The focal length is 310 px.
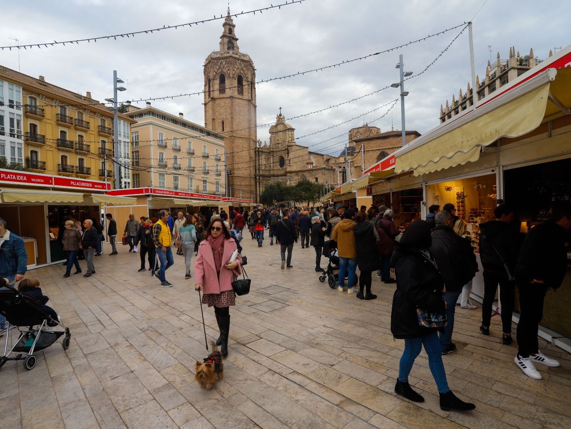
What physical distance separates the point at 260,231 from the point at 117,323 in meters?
9.47

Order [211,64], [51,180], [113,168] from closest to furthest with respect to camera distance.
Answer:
[51,180] < [113,168] < [211,64]

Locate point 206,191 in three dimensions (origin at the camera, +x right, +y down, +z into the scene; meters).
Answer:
(-11.08, -3.26, 43.91)

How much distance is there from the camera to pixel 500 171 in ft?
14.2

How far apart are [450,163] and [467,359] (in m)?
2.47

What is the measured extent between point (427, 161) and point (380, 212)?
11.5 feet

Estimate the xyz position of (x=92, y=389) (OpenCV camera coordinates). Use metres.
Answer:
(-1.81, 1.64, 2.98)

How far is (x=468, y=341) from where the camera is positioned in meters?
3.52

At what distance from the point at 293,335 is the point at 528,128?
3300 mm

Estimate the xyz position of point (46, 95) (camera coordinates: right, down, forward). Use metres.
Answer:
(-19.73, -9.86, 26.39)

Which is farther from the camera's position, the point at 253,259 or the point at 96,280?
the point at 253,259

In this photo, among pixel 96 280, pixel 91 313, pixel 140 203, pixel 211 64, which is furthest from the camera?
pixel 211 64

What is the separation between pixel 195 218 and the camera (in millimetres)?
11391

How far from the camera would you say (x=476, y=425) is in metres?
2.17

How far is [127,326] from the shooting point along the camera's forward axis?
4.59 metres

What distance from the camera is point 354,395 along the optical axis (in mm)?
2610

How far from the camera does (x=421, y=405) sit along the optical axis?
95.6 inches

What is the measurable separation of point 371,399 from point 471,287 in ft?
10.6

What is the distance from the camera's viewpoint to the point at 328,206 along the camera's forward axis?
80.6 feet

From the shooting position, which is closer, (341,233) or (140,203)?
(341,233)

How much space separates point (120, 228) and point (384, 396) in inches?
753

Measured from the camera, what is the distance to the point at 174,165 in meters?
38.6

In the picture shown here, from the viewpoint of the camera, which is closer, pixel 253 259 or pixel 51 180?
pixel 253 259
